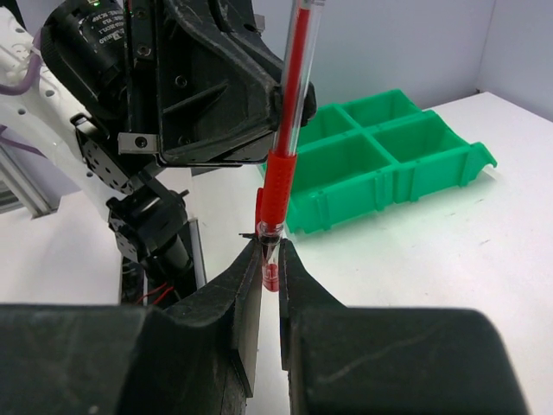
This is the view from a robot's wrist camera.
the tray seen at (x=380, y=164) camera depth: 52.0 centimetres.
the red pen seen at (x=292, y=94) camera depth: 11.0 centimetres.
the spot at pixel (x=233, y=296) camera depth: 8.5 centimetres.
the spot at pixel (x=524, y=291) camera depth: 39.8 centimetres.
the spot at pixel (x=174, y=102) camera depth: 16.7 centimetres.
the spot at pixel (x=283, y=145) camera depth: 11.7 centimetres.
